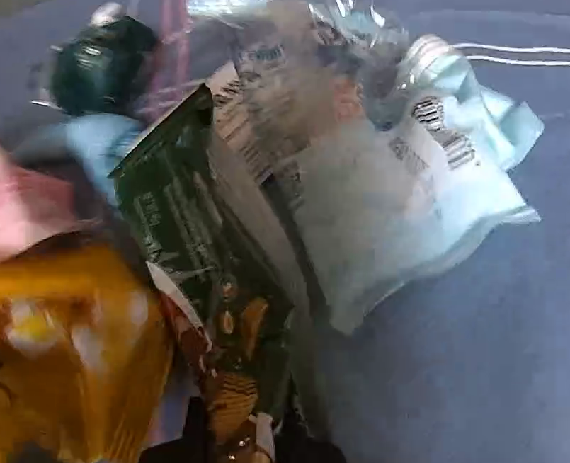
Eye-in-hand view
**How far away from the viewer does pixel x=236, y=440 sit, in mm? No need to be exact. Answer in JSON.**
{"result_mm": 90}

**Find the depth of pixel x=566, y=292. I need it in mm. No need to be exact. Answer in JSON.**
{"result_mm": 140}

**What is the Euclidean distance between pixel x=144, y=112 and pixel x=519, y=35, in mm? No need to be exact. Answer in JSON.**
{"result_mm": 237}

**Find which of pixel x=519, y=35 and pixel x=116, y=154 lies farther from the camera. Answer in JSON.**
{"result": "pixel x=519, y=35"}

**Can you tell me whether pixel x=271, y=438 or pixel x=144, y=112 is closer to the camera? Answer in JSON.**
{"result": "pixel x=271, y=438"}

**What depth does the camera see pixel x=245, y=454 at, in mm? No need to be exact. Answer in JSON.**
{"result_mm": 88}

